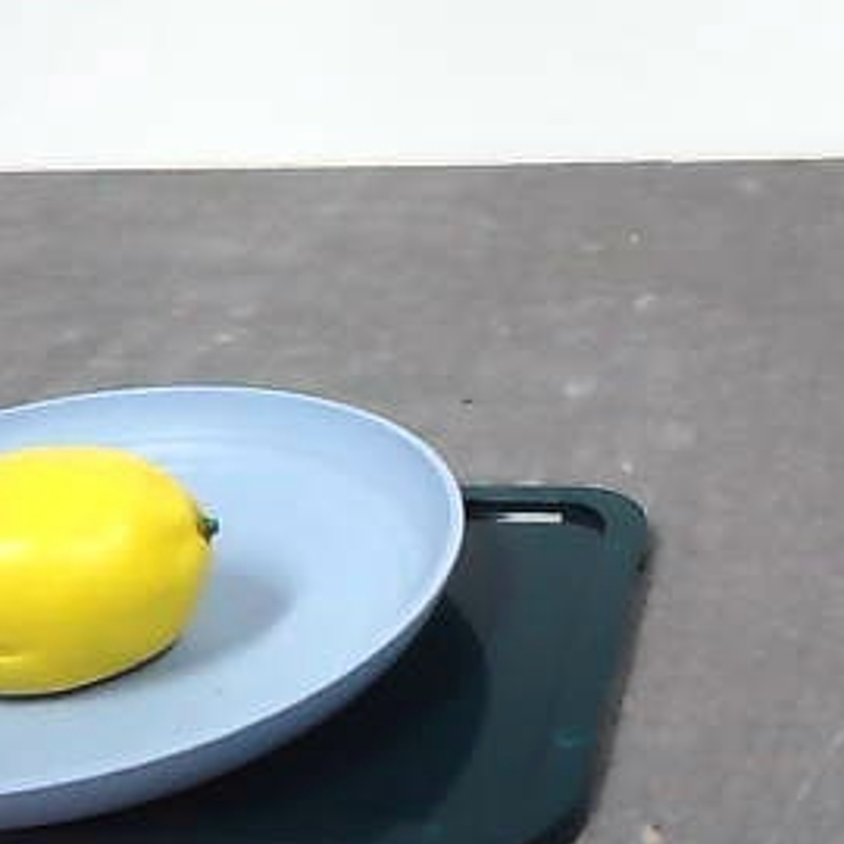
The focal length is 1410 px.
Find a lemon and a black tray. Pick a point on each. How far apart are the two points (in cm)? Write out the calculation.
Lemon: at (45, 570), depth ≈ 32.0 cm
Black tray: at (454, 773), depth ≈ 32.6 cm
Offset in the image plane ≈ 10.3 cm
Depth offset = 32.6 - 32.0 = 0.6 cm
Total distance = √(offset in the image plane² + depth offset²) = √(10.3² + 0.6²) = 10.3 cm
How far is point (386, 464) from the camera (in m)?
0.40
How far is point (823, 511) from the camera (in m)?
0.43
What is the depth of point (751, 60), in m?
0.71
